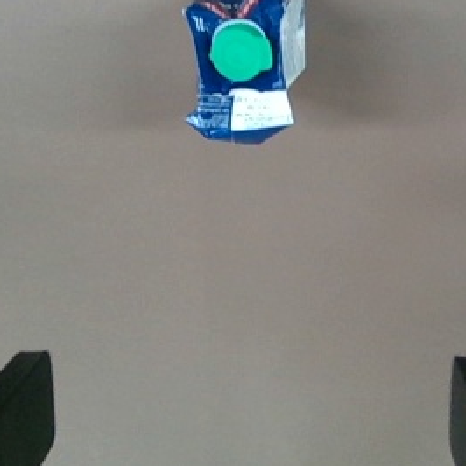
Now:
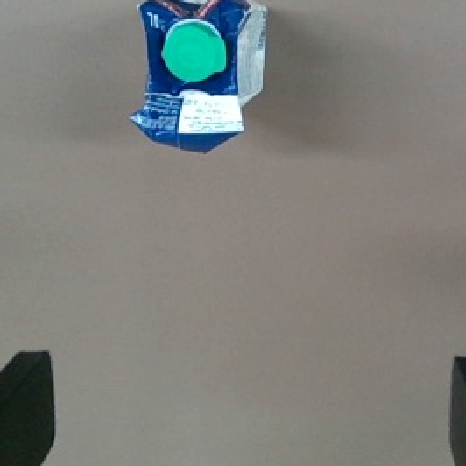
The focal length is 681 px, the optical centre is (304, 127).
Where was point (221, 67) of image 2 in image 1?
[268, 65]
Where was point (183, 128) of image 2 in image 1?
[235, 125]
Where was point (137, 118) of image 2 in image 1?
[192, 119]
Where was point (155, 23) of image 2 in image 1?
[200, 27]
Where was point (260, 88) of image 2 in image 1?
[303, 66]
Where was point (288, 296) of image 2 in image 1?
[345, 262]
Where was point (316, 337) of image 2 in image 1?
[374, 298]
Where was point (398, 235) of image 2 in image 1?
[448, 197]
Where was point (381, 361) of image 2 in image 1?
[438, 317]
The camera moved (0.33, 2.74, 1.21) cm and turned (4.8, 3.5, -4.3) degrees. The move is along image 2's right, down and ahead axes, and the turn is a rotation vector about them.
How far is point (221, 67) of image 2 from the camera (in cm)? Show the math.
Match in image 1: (268, 65)
Lens distortion: small
With the camera's turn undone = (268, 65) rotated by (-4.8, -3.5, 4.3) degrees = (229, 118)
Parallax in y = 118 - 67 = 51 px
Pixels from centre = 118 - 127 = -9 px
Depth = (focal length * move down - pixels from centre * move ahead) / parallax = (681 * 2.74 - (-9) * 1.21) / 51 = (1865.94 - (-10.89)) / 51 = 1876.83 / 51 = 36.8 cm
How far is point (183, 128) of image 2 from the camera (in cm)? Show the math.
Match in image 1: (235, 125)
Lens distortion: small
With the camera's turn undone = (235, 125) rotated by (-4.8, -3.5, 4.3) degrees = (191, 176)
Parallax in y = 176 - 128 = 48 px
Pixels from centre = 176 - 127 = 49 px
Depth = (focal length * move down - pixels from centre * move ahead) / parallax = (681 * 2.74 - 49 * 1.21) / 48 = (1865.94 - 59.29) / 48 = 1806.65 / 48 = 37.6 cm
